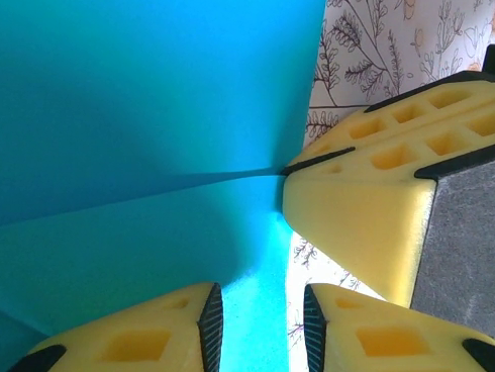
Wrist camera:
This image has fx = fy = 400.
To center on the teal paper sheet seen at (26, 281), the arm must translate left.
